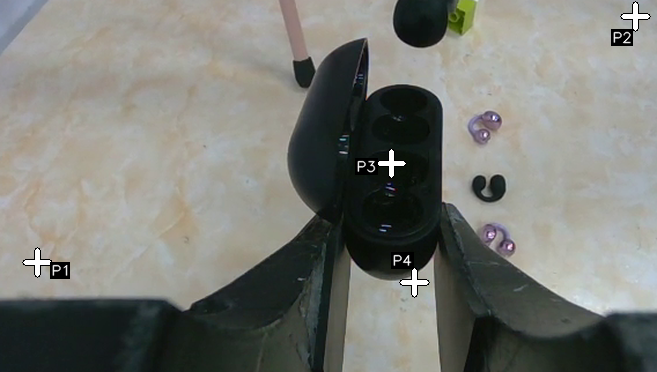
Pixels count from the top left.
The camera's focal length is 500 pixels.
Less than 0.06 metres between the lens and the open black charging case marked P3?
no

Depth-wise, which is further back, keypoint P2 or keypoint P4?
keypoint P2

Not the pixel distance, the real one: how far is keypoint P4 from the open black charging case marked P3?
0.255 metres

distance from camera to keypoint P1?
0.409 metres

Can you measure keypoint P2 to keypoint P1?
0.596 metres

